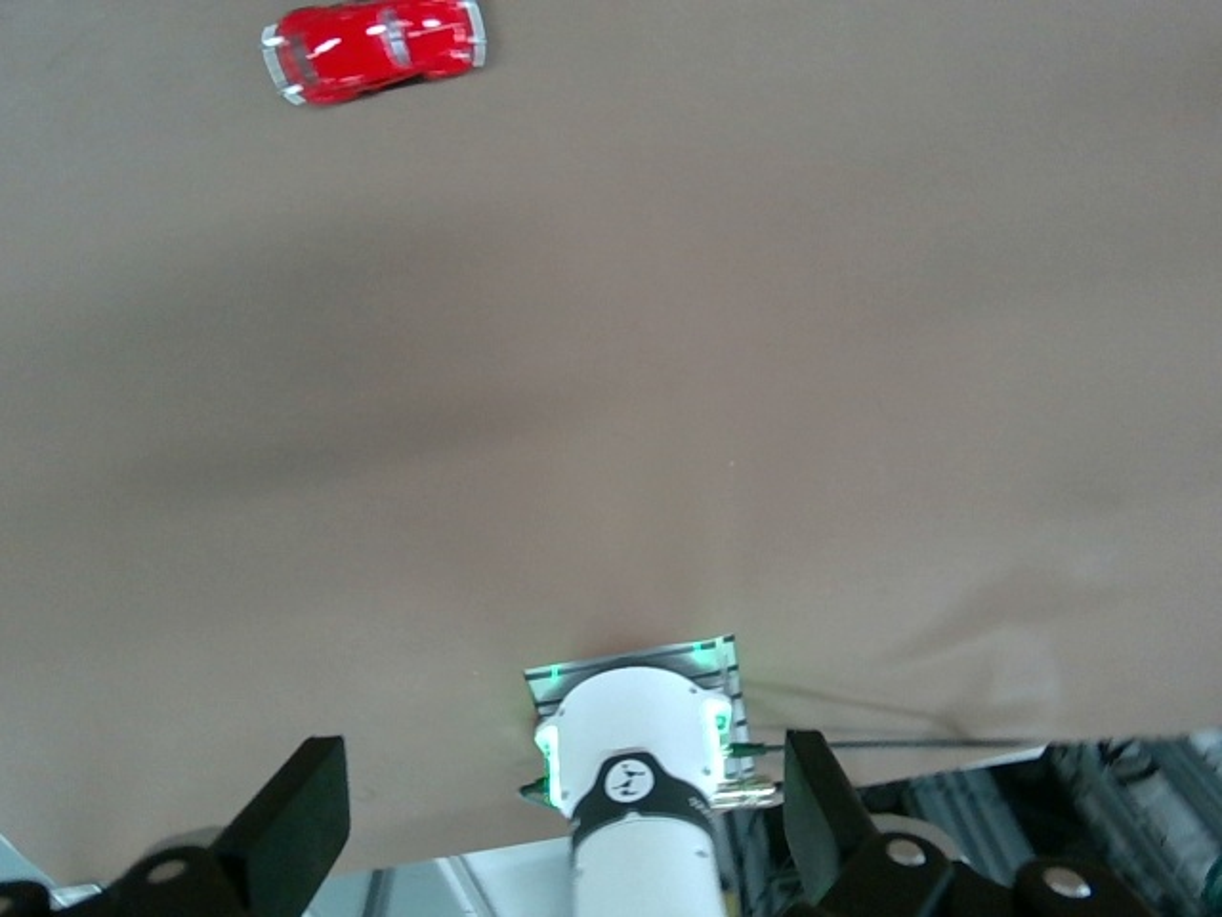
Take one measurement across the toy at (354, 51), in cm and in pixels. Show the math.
True size ≈ 12.2 cm
Opposite edges: (266, 62), (484, 35)
Size in pixels = √((484 - 266)² + (62 - 35)²) = 220 px
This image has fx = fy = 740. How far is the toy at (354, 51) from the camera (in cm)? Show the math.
Distance = focal length · true size / size in pixels = 740 · 12.2 / 220 = 41.0 cm
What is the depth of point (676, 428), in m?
0.555
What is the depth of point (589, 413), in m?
0.545
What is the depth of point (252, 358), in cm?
50.5
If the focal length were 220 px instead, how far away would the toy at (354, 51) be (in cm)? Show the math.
Distance = focal length · true size / size in pixels = 220 · 12.2 / 220 = 12.2 cm
